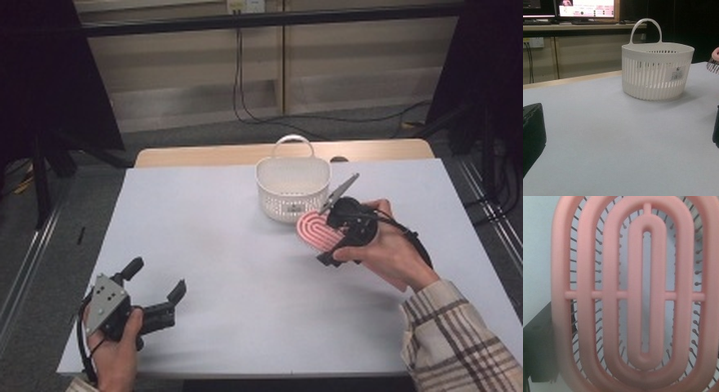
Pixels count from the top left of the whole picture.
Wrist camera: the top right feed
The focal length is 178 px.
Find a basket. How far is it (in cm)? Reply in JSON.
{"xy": [657, 69], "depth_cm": 34.0}
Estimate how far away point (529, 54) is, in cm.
135.2
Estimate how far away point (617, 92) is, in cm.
40.7
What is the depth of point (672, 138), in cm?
26.4
